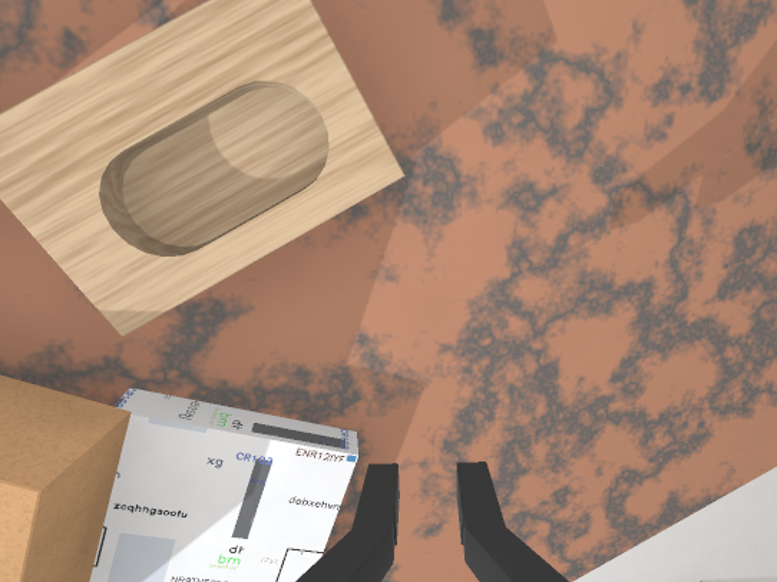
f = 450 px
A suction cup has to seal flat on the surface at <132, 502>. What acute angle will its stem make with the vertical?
0°.
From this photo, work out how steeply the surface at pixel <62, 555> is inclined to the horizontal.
81°.
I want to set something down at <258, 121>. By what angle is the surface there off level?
0°.
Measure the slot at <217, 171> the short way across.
3.5 cm.
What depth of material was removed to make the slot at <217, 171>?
1.6 cm.
